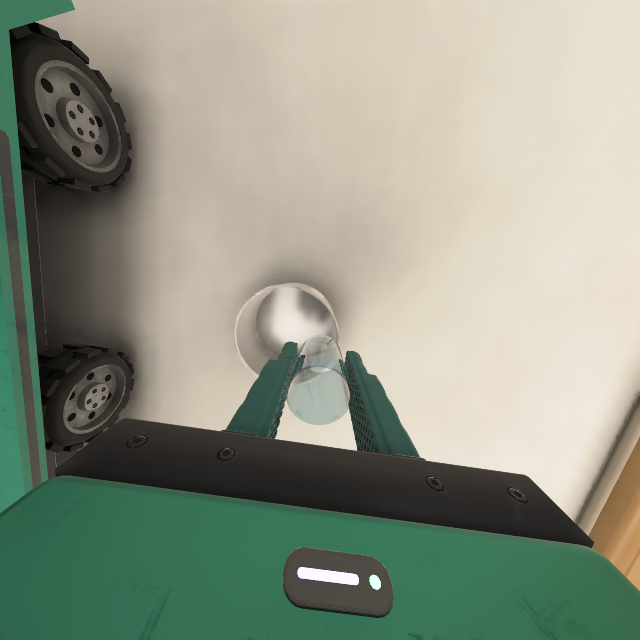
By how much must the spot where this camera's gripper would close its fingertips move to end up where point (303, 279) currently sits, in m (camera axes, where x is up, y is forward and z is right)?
(0.087, 0.091, -0.022)

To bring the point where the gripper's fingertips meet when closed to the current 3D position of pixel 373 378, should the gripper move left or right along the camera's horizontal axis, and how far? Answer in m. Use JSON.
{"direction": "right", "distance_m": 0.035}

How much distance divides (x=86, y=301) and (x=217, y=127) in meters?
0.278

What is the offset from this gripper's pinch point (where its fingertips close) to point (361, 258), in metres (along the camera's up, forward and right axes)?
(0.112, 0.085, 0.052)

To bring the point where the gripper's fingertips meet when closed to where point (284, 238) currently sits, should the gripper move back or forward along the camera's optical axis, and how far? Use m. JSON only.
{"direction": "forward", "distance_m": 0.081}

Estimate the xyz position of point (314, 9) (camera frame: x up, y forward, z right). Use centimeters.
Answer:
(32.0, 23.9, -0.6)

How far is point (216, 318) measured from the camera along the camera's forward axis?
310 mm

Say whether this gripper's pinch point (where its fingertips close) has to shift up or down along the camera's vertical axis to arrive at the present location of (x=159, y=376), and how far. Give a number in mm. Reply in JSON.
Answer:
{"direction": "down", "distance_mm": 45}

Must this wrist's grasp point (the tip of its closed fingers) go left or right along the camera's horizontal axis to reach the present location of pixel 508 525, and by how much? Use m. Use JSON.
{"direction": "right", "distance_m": 0.045}

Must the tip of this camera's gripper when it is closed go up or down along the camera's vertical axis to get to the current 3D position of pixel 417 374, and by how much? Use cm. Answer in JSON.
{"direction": "down", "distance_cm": 4.1}

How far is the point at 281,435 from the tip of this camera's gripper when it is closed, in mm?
205

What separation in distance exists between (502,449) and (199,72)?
0.619 metres

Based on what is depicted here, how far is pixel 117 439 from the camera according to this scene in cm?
6.2

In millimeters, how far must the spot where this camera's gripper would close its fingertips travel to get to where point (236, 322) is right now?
97

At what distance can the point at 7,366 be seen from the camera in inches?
6.64

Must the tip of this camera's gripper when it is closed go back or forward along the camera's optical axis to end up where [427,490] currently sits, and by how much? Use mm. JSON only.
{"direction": "back", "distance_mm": 143}

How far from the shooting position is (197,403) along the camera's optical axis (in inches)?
13.25

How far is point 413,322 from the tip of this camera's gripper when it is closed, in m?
0.162

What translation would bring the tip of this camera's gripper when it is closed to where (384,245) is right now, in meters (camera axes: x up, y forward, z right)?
(0.127, 0.081, 0.079)

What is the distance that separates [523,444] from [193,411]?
0.488 meters
